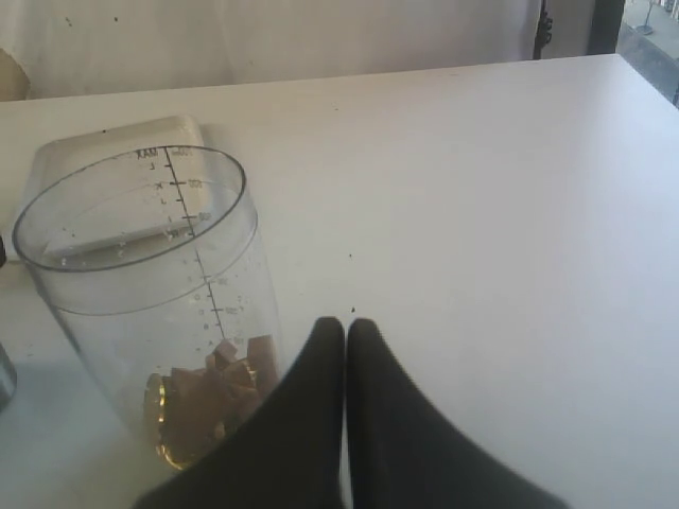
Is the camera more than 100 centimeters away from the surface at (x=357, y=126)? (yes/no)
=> no
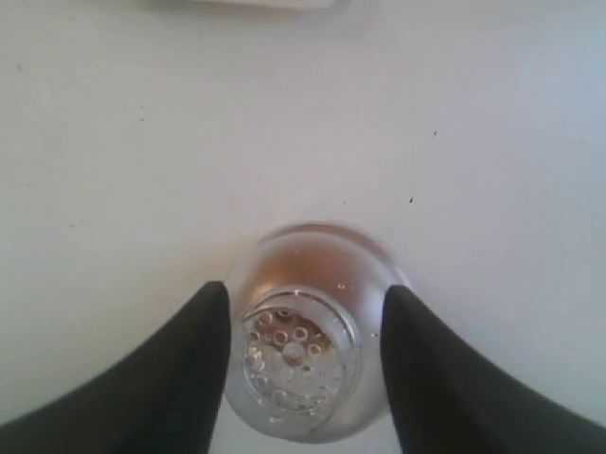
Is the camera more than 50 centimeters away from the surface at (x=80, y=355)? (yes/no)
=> no
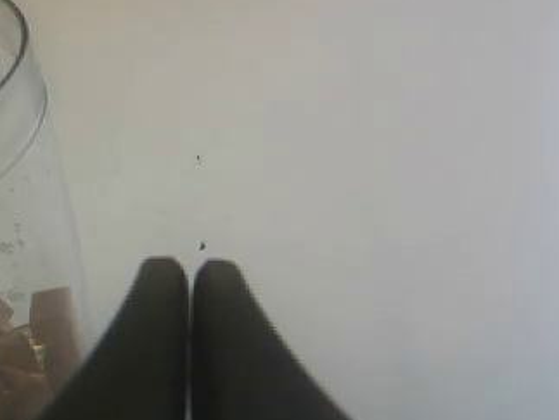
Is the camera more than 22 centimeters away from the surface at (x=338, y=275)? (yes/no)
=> yes
